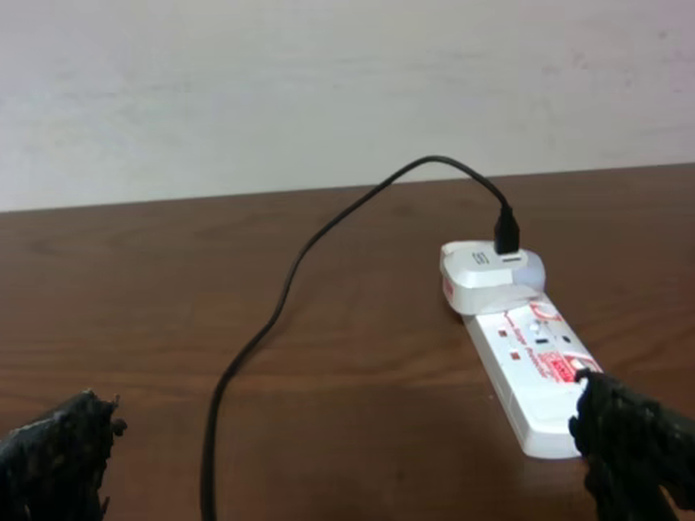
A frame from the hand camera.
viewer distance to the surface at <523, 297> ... 33.9 centimeters
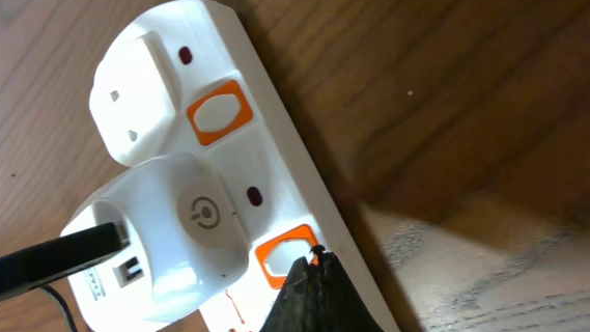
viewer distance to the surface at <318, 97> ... 12.5 centimeters
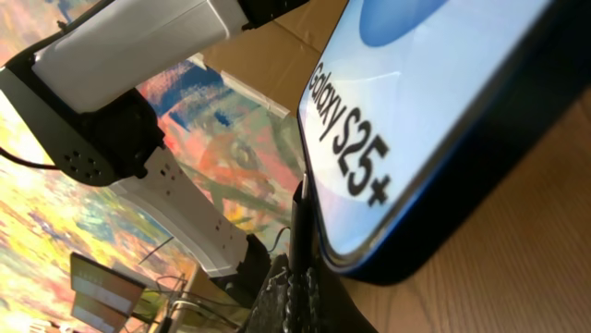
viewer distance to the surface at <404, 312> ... 33.2 centimeters
